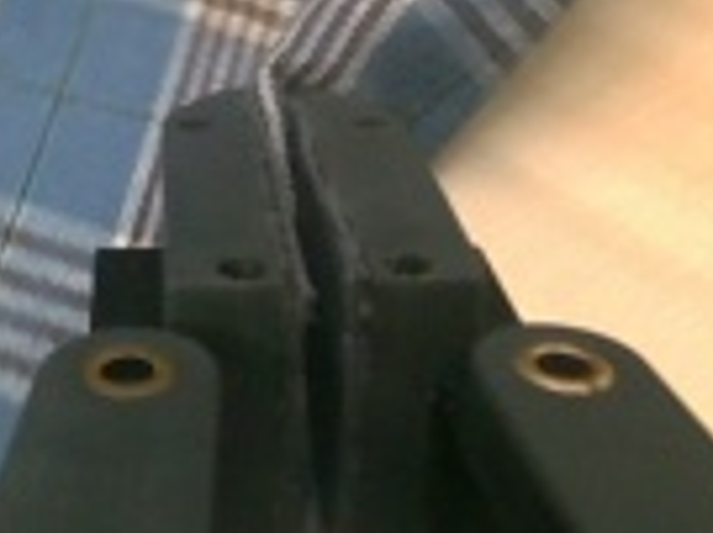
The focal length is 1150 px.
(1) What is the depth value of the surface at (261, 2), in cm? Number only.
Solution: 12.0
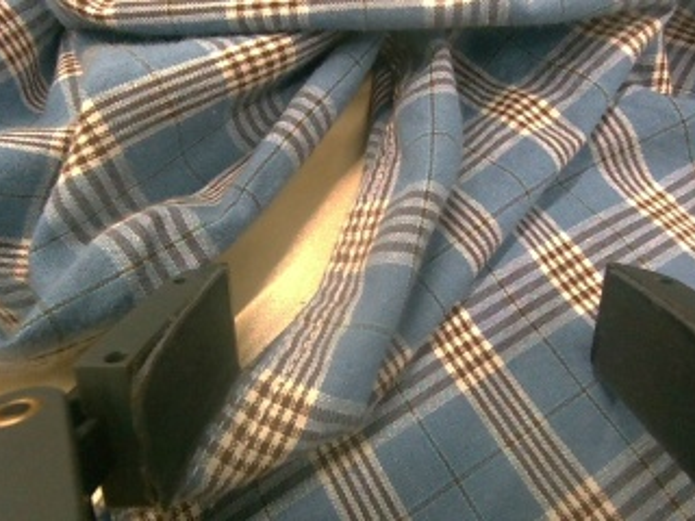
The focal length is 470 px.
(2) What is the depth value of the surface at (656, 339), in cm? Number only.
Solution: 7.3
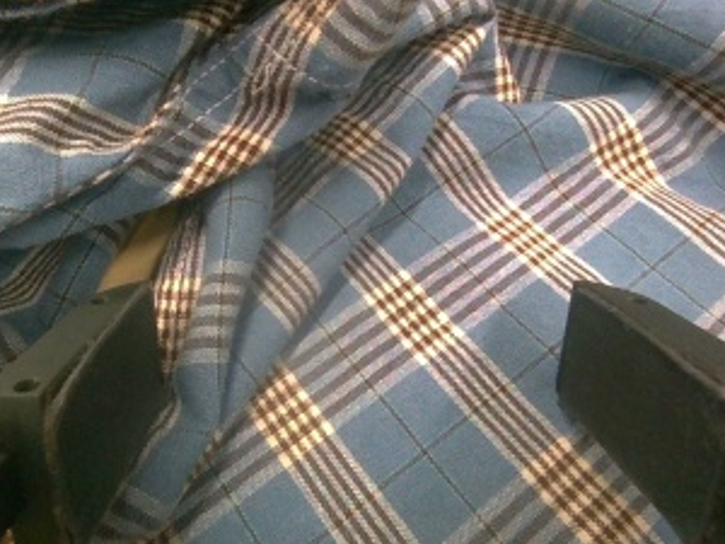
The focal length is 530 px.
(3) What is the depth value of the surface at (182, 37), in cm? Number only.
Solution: 8.7
